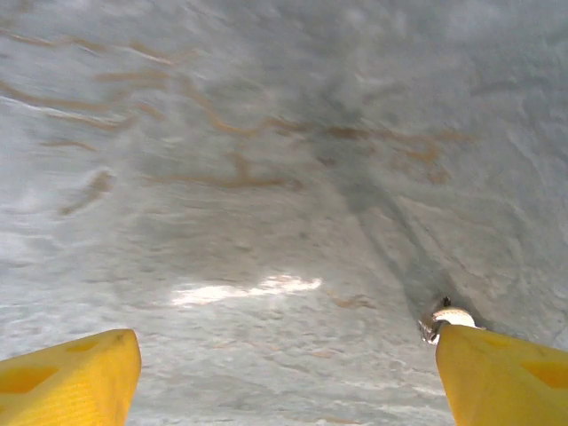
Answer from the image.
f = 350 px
Tell me which of pixel x=463, y=154 and pixel x=140, y=319 is more distant from the lens.
[a] pixel x=140, y=319 [b] pixel x=463, y=154
Answer: a
Which lies at a shorter distance from the camera: pixel x=59, y=234 or pixel x=347, y=49?
[a] pixel x=59, y=234 [b] pixel x=347, y=49
Answer: b
How far away from the viewer does pixel x=536, y=114 sit?
[a] 8.5 centimetres [b] 5.3 centimetres
Answer: a
Taking depth into account, what's the distance between pixel x=536, y=114 and pixel x=463, y=154 in centimeters?
Answer: 1.9 centimetres
If I'm looking through this camera, how far away is pixel x=45, y=19?
[a] 18.2 centimetres [b] 5.2 centimetres [c] 9.7 centimetres
Answer: c
Estimate depth: pixel x=246, y=206.
[a] 10.4 centimetres [b] 20.3 centimetres
Answer: a
Give the 3D distance separating pixel x=246, y=206 and pixel x=140, y=319.
[a] 5.9 centimetres [b] 3.2 centimetres [c] 1.0 centimetres [d] 1.8 centimetres
Answer: a
